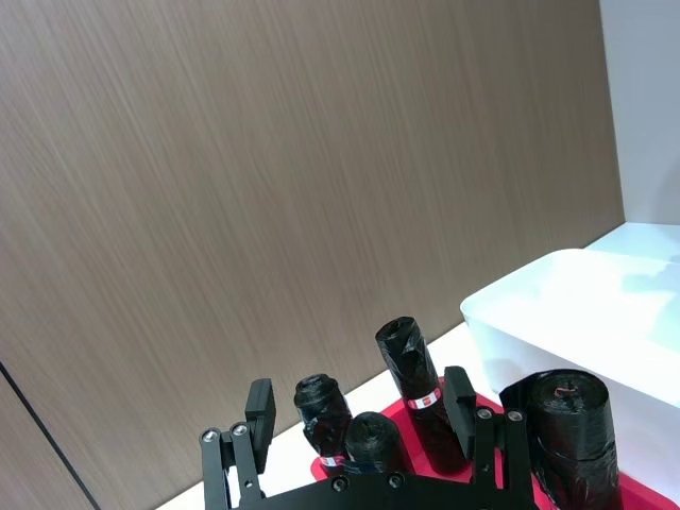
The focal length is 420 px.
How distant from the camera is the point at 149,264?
1.581 feet

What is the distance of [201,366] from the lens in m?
0.522

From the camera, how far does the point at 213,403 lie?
0.534m

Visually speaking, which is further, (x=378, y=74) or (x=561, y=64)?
(x=561, y=64)

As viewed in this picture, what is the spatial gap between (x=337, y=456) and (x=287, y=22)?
1.603 feet

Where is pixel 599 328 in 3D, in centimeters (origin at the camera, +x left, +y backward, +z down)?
(-34.1, -54.9, 10.4)

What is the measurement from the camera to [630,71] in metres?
0.724

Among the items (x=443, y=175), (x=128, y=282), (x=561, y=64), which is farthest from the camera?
(x=561, y=64)

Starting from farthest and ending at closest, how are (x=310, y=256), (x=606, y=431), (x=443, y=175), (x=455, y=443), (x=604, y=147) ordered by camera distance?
1. (x=604, y=147)
2. (x=443, y=175)
3. (x=310, y=256)
4. (x=455, y=443)
5. (x=606, y=431)

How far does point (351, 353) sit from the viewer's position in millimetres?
614

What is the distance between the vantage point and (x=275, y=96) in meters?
0.519

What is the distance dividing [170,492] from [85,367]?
0.198m

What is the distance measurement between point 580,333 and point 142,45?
0.643 m

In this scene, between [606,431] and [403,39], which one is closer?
[606,431]

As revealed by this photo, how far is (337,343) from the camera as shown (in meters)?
0.602

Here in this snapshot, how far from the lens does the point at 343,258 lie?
0.588 meters

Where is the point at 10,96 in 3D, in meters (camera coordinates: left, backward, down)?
(0.327, -0.408, -0.151)

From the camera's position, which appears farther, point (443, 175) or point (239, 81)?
point (443, 175)

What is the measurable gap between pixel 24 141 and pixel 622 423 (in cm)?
61.1

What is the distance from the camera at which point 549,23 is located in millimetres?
692

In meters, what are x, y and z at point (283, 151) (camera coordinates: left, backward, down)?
(0.075, -0.532, -0.125)

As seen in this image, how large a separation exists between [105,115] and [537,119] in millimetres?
648

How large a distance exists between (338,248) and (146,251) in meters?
0.243
